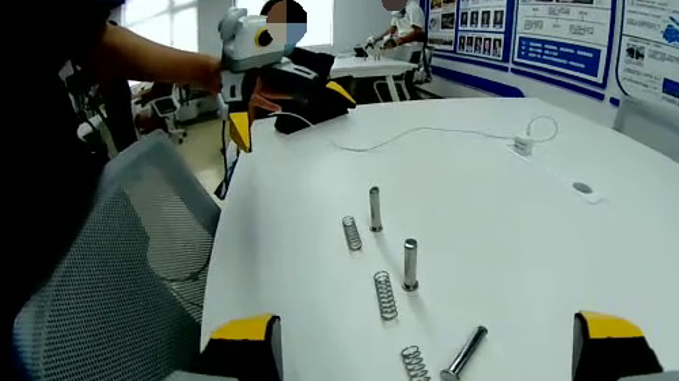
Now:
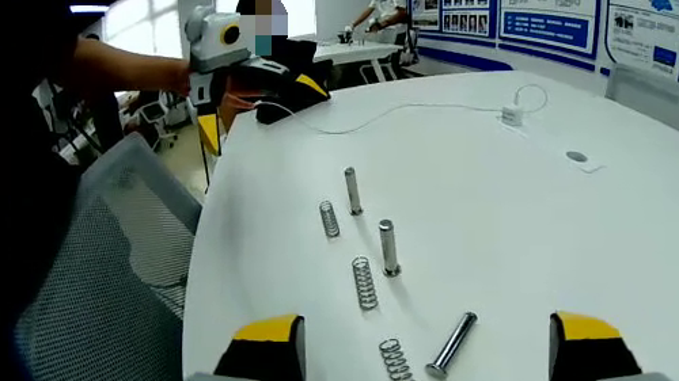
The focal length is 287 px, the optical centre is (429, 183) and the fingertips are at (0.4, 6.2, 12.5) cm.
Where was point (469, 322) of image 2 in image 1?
[480, 335]
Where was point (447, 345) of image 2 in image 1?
[460, 354]
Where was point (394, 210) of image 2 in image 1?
[412, 228]
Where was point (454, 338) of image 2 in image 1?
[466, 348]
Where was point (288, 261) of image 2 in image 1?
[310, 270]
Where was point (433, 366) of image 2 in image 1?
[448, 372]
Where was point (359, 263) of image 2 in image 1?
[380, 277]
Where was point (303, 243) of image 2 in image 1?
[325, 254]
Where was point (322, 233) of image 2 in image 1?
[344, 247]
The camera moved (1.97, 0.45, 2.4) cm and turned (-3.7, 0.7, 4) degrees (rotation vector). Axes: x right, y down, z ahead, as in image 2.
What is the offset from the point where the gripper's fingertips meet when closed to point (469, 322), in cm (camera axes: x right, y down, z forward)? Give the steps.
Same point in image 1: (480, 335)
Lens distortion: too large to triangulate
Depth ≈ 19.8 cm
Right of the camera ≈ 3.1 cm
Down from the camera ≈ 10.6 cm
From the fingertips = (right, down, depth) - fingertips = (3.1, 10.6, 19.8) - (0.4, 6.2, 12.5) = (2.7, 4.4, 7.3) cm
Between the fingers? no
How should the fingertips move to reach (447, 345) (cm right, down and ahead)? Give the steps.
Same point in image 1: (460, 354)
Lens distortion: too large to triangulate
Depth ≈ 18.0 cm
Right of the camera ≈ 1.3 cm
Down from the camera ≈ 11.5 cm
From the fingertips = (right, down, depth) - fingertips = (1.3, 11.5, 18.0) - (0.4, 6.2, 12.5) = (0.9, 5.3, 5.5) cm
Between the fingers? no
